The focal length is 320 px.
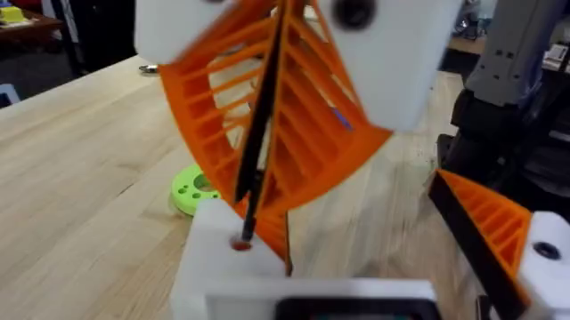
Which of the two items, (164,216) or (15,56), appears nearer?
(164,216)

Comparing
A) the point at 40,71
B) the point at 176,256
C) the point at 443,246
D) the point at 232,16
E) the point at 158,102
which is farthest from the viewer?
the point at 40,71

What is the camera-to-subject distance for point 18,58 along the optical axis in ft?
9.918

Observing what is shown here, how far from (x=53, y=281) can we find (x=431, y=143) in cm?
55.6

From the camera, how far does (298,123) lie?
0.382 ft

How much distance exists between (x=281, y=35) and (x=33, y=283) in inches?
13.11

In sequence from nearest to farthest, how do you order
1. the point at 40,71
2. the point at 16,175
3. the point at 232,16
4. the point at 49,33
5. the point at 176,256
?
the point at 232,16
the point at 176,256
the point at 16,175
the point at 49,33
the point at 40,71

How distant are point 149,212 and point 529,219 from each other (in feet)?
1.161

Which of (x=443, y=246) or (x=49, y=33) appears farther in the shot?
(x=49, y=33)

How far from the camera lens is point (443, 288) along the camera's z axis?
0.327 metres

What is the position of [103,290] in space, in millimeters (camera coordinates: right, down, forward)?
(-164, 117, 297)

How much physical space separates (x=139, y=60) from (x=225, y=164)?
743mm

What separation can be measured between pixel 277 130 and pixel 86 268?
292 mm

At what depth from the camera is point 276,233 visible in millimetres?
165

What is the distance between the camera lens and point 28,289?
292 mm

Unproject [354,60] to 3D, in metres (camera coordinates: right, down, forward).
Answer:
(0.021, -0.031, 0.096)

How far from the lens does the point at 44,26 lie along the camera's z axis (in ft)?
4.242

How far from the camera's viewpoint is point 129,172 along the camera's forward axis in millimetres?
433

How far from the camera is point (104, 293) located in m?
0.294

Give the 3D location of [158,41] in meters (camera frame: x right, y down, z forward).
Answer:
(-0.044, -0.044, 0.116)

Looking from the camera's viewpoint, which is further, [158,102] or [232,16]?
[158,102]

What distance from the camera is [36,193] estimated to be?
38.9cm

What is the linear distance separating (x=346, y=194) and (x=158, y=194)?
0.796 ft
